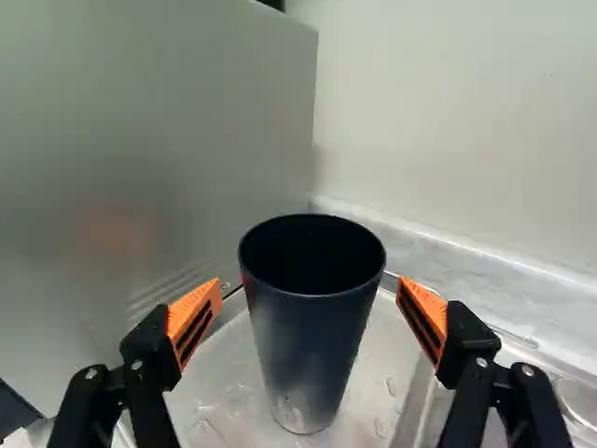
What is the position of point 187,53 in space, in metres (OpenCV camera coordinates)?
(-0.087, -0.130, 0.159)

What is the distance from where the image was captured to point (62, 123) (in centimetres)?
12.1

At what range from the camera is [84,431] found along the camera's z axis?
7.8 centimetres

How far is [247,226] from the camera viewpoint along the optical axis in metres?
0.268

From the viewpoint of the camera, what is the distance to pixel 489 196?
28.1 cm

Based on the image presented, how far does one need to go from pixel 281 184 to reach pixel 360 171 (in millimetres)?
146

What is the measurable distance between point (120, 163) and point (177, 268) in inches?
4.00

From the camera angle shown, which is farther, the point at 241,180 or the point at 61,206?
the point at 241,180

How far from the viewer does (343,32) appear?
30.4 cm

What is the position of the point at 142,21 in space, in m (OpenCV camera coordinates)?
(-0.102, -0.132, 0.133)

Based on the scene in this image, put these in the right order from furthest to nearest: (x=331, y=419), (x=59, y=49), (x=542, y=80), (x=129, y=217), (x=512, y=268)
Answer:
(x=512, y=268), (x=542, y=80), (x=331, y=419), (x=129, y=217), (x=59, y=49)

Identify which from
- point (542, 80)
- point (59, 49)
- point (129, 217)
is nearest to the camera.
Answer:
point (59, 49)

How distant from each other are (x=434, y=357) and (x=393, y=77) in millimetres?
324

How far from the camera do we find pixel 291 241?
0.578 ft

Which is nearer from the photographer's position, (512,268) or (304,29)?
(304,29)

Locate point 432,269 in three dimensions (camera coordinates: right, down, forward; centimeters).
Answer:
(18.5, 5.3, 32.8)

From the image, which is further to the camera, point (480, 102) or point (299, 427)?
point (480, 102)

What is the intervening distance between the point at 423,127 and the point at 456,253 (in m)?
0.175

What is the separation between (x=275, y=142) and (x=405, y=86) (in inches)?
7.37

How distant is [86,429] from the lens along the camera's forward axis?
0.080 meters

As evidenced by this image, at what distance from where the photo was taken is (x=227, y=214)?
0.236 m

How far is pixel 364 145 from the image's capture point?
0.346 meters

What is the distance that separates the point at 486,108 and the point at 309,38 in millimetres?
218
